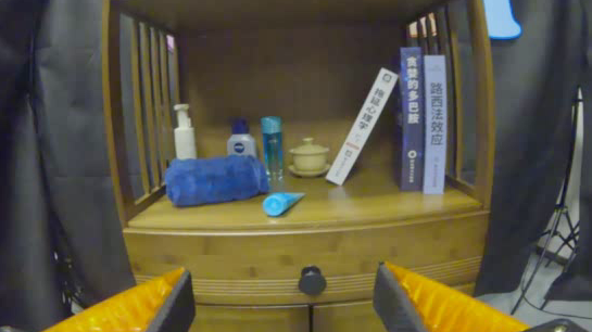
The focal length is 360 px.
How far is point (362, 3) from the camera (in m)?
0.596
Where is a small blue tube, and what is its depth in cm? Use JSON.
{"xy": [278, 202], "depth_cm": 49.9}
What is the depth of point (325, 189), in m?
0.638
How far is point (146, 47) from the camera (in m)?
0.598
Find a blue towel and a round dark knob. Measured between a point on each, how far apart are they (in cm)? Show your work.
Blue towel: at (211, 180), depth ≈ 57.2 cm
Round dark knob: at (312, 280), depth ≈ 45.9 cm
Gap across the image ≈ 21.7 cm
Depth gap = 57.2 - 45.9 = 11.3 cm
Total distance = √(gap across the image² + depth gap²) = √(21.7² + 11.3²) = 24.5 cm
